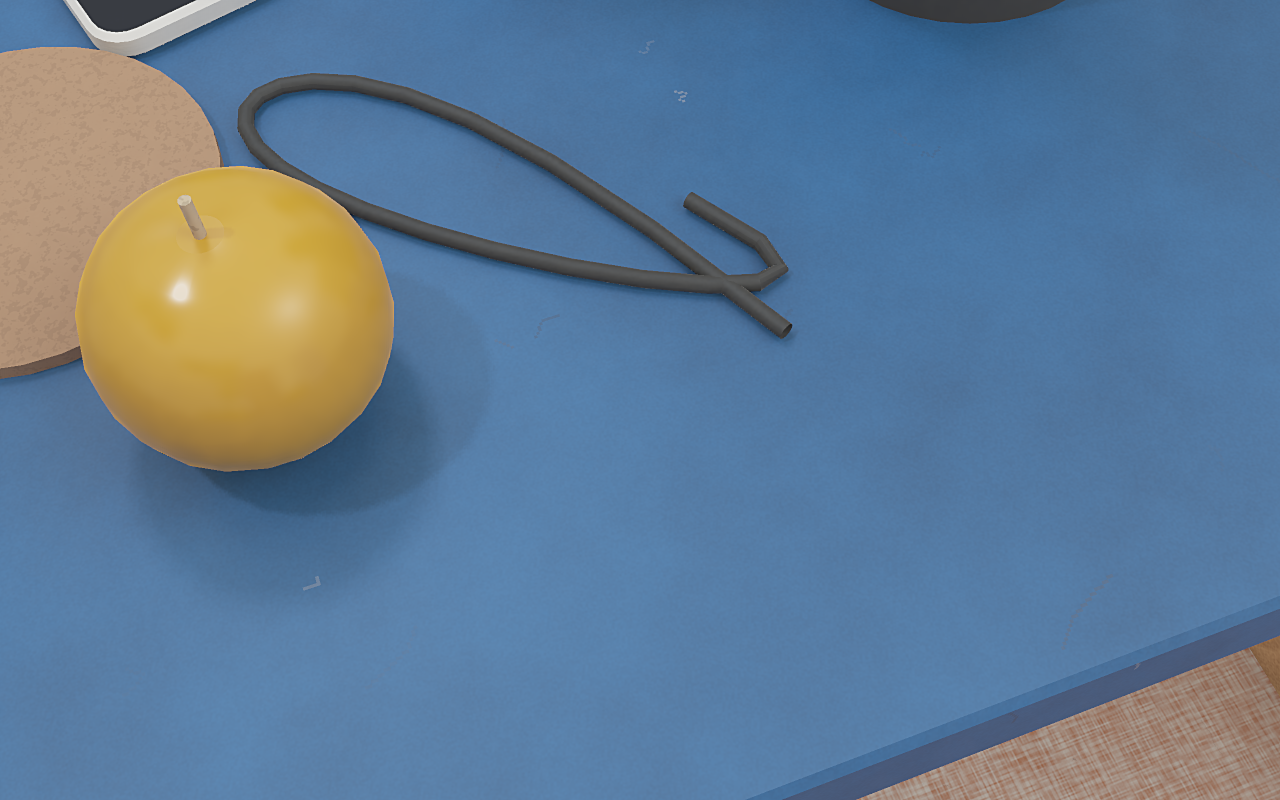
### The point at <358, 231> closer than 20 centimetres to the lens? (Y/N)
N

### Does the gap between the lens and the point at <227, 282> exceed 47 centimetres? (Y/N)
N

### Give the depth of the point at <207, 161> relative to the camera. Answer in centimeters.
33.8 centimetres

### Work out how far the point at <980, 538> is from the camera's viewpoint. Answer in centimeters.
29.0 centimetres

